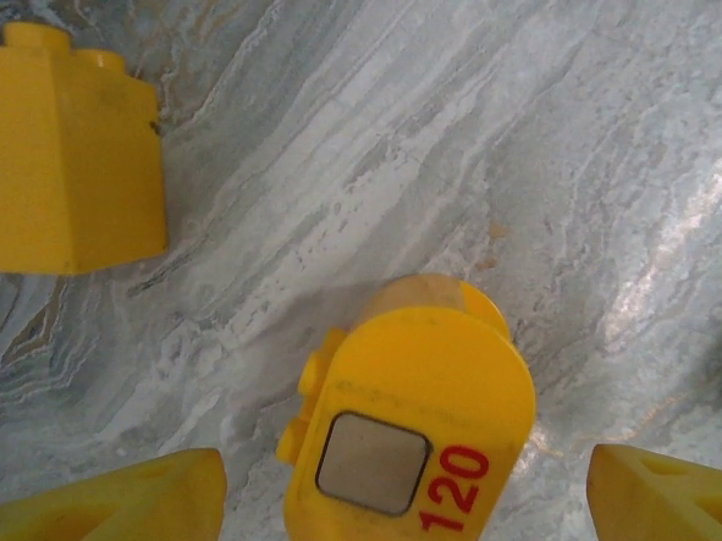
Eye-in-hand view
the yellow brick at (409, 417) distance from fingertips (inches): 0.6
